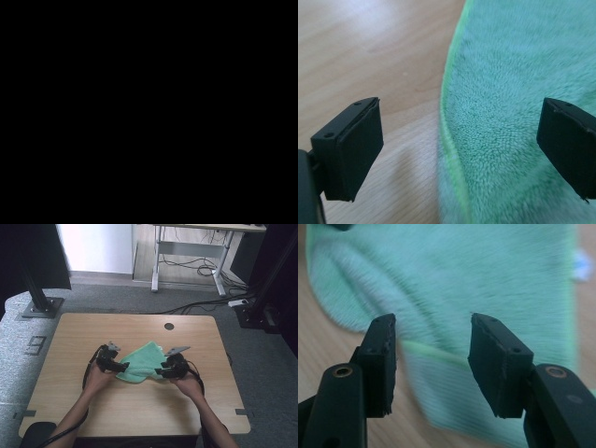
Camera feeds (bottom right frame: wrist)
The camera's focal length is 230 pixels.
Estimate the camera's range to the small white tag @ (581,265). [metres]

0.194

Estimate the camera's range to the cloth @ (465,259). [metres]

0.205

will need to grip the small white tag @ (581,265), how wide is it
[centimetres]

1.5

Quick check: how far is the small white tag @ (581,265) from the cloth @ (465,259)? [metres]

0.096

